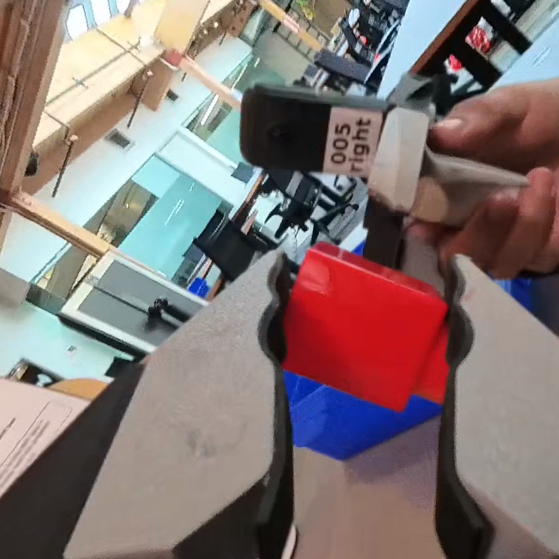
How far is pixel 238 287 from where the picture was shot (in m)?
0.119

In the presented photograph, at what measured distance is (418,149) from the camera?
0.168 meters

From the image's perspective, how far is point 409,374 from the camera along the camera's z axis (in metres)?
0.125

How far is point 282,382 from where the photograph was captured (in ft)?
0.304

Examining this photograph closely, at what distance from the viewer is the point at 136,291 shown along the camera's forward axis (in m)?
1.208

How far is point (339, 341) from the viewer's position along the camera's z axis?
0.127 m

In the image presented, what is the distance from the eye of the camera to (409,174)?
158 mm

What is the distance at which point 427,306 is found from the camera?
12.2cm

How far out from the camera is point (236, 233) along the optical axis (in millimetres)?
3664
